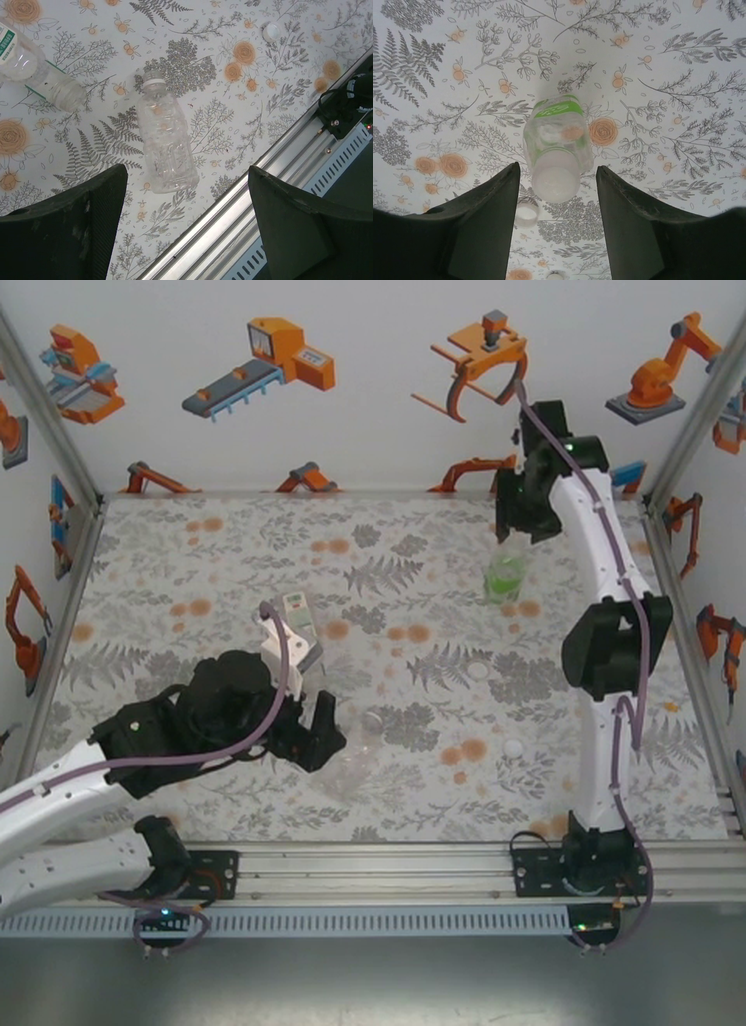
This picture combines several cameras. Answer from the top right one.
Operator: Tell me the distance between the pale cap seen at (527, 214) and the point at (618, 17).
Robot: 297mm.
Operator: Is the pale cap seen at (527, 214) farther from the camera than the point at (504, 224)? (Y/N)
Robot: Y.
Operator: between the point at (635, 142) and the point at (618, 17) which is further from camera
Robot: The point at (635, 142).
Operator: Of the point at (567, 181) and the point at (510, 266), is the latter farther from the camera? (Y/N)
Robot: Y.
